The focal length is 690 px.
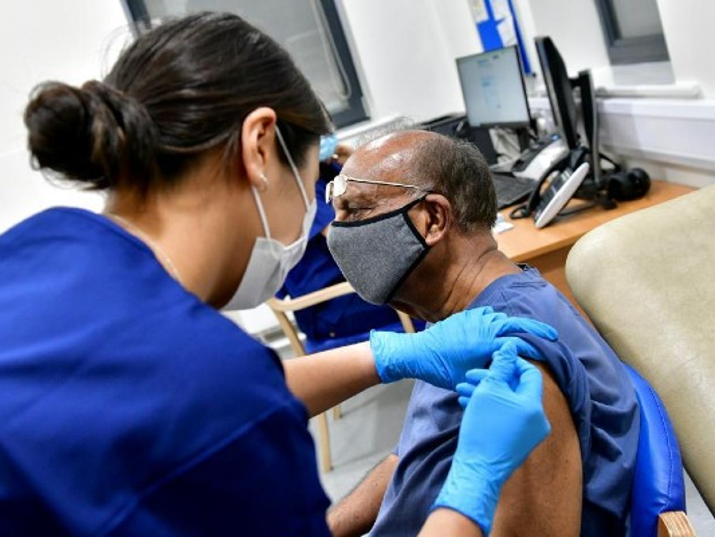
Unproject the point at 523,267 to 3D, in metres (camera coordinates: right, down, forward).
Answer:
(0.32, 0.00, 1.33)

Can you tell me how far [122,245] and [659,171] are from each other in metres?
2.15

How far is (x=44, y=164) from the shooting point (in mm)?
772

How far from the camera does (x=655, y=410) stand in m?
1.07

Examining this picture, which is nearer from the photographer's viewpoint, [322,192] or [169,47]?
[169,47]

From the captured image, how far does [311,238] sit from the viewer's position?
2.43 meters

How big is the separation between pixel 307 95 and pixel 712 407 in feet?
2.90

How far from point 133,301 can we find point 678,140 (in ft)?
6.30

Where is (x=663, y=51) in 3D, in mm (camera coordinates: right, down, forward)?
(1135, -805, 2587)

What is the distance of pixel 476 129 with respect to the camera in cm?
332

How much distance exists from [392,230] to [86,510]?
0.80 m

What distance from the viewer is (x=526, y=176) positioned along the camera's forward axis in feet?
9.08

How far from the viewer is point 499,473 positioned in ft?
2.92

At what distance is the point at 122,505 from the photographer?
599 mm

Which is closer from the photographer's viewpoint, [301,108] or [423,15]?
[301,108]

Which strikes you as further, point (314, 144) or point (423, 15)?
point (423, 15)

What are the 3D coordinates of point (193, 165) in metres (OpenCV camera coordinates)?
(-0.18, -0.12, 0.77)

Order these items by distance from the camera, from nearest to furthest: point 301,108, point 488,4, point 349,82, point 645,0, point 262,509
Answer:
point 262,509 → point 301,108 → point 645,0 → point 488,4 → point 349,82

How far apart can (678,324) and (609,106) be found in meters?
1.37

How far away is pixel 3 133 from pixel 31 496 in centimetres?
331

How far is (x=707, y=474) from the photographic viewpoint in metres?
1.17

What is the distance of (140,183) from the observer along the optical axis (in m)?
0.76

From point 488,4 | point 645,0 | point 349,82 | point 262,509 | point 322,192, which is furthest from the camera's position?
point 349,82
